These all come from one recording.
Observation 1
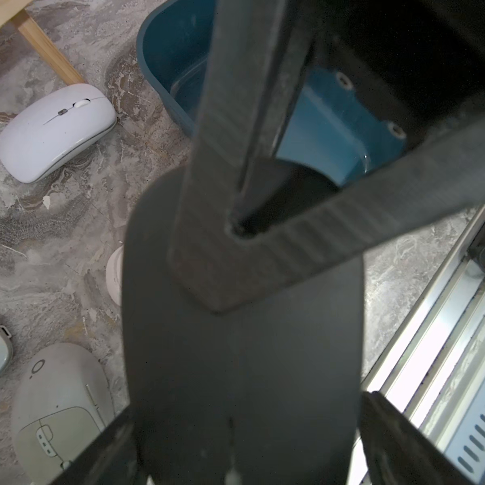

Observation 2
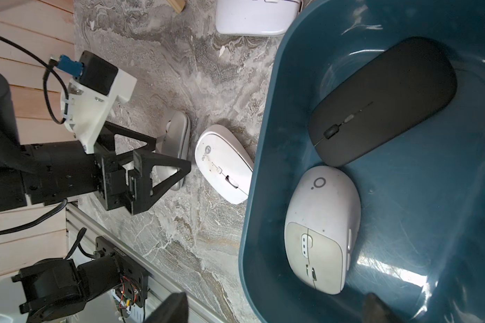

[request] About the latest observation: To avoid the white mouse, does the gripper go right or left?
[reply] left
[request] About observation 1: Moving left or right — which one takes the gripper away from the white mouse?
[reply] right
